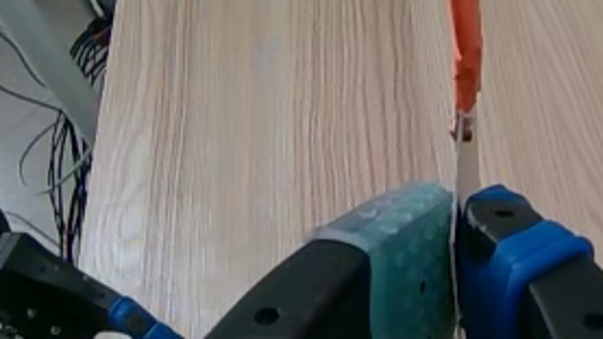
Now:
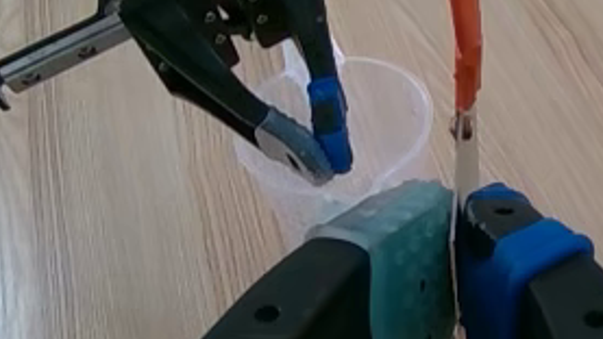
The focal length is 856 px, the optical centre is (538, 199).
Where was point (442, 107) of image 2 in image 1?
out of view
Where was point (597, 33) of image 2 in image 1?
out of view
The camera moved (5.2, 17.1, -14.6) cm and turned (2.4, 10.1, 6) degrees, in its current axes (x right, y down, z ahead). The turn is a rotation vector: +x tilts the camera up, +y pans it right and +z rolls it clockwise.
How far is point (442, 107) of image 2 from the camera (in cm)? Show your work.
In image 1: out of view, so can't triangulate
Estimated depth ≈ 54.2 cm
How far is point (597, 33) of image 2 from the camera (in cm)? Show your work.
In image 1: out of view, so can't triangulate
Estimated depth ≈ 58.7 cm
